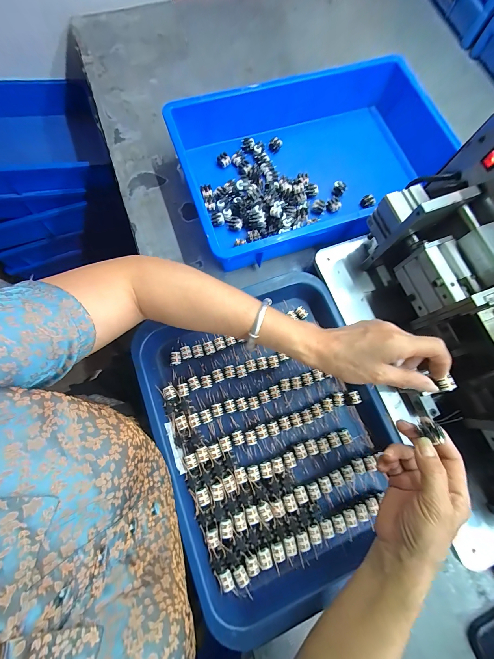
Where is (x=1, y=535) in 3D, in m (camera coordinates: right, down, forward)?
(-0.133, 0.111, 0.143)

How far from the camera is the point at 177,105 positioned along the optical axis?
41.7cm

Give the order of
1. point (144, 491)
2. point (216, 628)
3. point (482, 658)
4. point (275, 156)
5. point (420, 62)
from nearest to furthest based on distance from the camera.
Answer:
point (144, 491) < point (216, 628) < point (482, 658) < point (275, 156) < point (420, 62)

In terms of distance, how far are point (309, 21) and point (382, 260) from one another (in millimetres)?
545

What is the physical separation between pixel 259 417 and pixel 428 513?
0.21 metres

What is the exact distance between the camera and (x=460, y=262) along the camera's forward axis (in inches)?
11.49

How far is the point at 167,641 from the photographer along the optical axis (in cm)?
18.0

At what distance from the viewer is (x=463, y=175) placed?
0.973 ft

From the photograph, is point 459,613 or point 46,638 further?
point 459,613

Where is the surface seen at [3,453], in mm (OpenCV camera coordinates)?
(-147, 75, 160)

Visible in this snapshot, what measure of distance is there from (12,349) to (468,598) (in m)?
0.57

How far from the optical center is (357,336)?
25.8 cm

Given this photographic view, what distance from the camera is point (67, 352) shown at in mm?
205

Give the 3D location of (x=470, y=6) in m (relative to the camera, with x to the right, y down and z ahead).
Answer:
(0.444, -0.643, 0.528)

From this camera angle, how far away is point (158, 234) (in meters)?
0.45

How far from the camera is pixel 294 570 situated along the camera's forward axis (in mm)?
332

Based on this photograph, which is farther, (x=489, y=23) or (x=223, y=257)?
(x=489, y=23)

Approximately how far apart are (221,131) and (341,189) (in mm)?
239

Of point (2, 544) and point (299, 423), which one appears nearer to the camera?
point (2, 544)

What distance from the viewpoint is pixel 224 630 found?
0.916ft

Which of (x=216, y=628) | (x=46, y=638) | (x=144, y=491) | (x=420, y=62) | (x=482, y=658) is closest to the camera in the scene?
(x=46, y=638)

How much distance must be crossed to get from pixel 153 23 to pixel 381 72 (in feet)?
1.70

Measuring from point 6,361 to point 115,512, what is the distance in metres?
0.13
